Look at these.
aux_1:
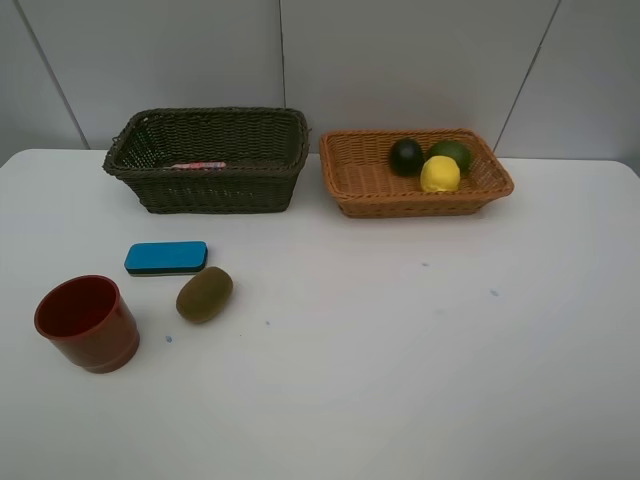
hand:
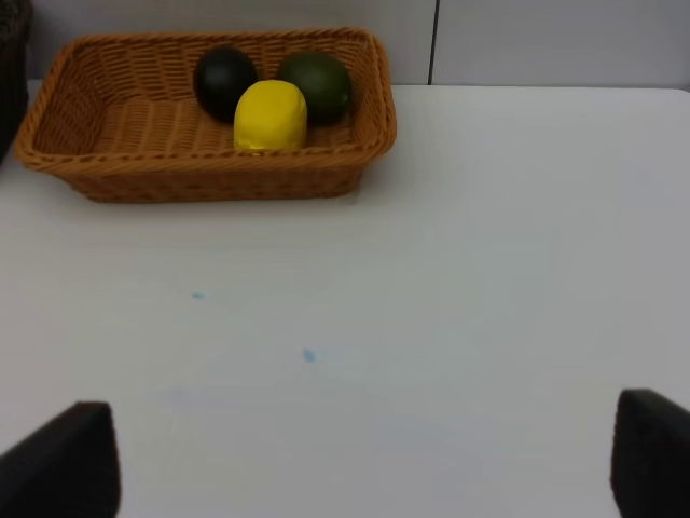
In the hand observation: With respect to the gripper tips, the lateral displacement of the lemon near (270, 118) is 2.4 inches left.
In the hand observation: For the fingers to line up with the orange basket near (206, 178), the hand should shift 4.4 inches left.
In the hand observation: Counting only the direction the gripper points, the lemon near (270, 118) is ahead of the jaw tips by 16.7 inches.
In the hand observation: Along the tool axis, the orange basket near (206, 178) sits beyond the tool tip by 15.5 inches.
